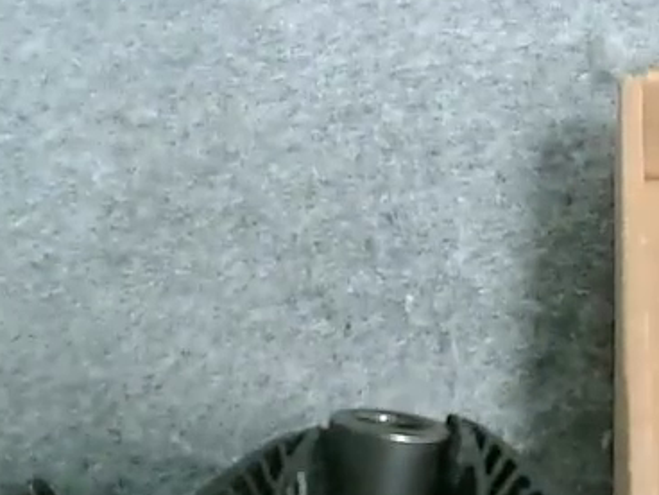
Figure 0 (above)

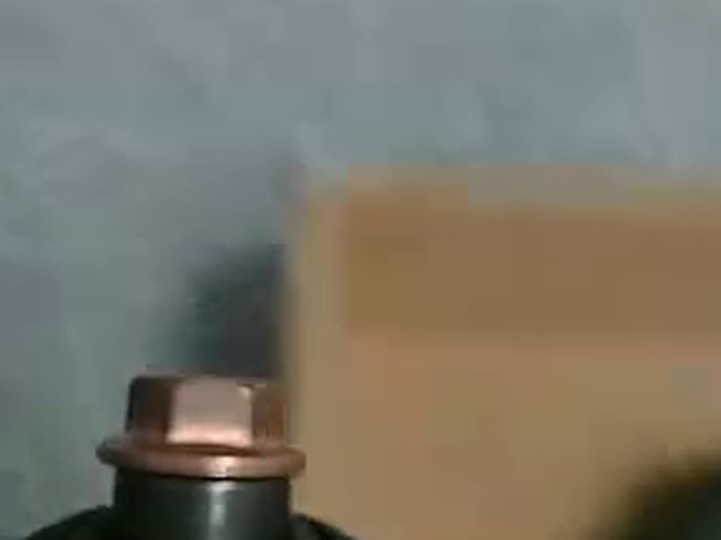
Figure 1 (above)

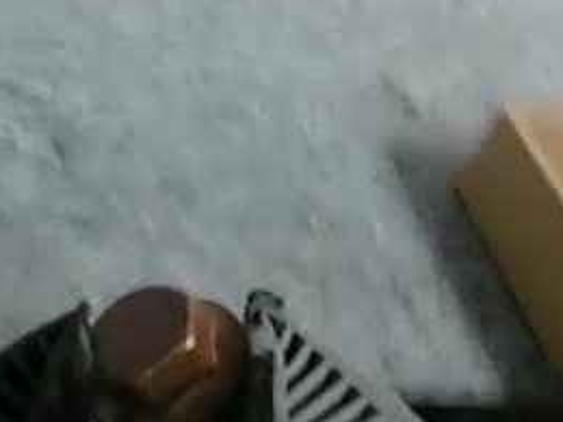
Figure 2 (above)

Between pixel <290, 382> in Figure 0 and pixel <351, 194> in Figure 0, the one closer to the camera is pixel <290, 382> in Figure 0.
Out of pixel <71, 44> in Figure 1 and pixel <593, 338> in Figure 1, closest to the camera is pixel <593, 338> in Figure 1.
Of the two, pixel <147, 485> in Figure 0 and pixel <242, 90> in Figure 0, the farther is pixel <242, 90> in Figure 0.
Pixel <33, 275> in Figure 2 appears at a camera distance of 265 millimeters.
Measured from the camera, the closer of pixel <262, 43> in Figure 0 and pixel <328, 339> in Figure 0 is pixel <328, 339> in Figure 0.
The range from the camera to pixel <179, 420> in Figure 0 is 219 millimeters.
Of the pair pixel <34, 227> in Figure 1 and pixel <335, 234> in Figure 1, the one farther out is pixel <34, 227> in Figure 1.
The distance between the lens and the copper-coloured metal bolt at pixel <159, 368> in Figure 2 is 121 millimeters.
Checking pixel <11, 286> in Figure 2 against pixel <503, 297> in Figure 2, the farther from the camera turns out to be pixel <503, 297> in Figure 2.
